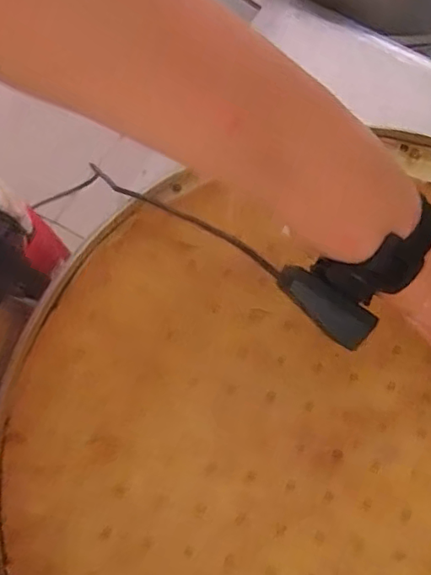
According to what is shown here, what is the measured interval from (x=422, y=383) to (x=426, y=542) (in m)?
0.118

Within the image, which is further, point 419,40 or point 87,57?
point 419,40

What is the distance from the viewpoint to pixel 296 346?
45.2 centimetres

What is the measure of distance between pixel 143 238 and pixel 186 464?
0.604ft

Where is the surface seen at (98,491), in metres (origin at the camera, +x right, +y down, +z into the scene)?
(-0.083, 0.152, 0.444)

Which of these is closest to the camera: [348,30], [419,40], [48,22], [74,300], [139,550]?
[48,22]

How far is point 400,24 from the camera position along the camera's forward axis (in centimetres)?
69.0

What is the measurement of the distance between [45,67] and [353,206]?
0.170m

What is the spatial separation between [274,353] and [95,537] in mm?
185

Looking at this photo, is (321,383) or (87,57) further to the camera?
(321,383)

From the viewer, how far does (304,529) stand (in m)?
0.415

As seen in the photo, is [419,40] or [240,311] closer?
[240,311]

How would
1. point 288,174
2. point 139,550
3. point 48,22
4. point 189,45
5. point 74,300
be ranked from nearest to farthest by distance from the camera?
point 48,22 → point 189,45 → point 288,174 → point 139,550 → point 74,300

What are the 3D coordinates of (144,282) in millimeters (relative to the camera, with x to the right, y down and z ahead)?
(-54, -4, 475)

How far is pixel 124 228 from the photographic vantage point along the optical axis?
1.600ft

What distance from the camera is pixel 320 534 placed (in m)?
0.412

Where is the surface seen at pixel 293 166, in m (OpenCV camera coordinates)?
(0.043, -0.065, 0.298)

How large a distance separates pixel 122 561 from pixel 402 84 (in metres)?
0.559

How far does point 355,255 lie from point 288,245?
0.135m

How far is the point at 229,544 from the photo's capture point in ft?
1.381

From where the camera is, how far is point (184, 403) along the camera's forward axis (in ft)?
1.461

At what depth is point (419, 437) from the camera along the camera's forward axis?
16.31 inches

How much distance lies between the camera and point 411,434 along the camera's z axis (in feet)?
1.360
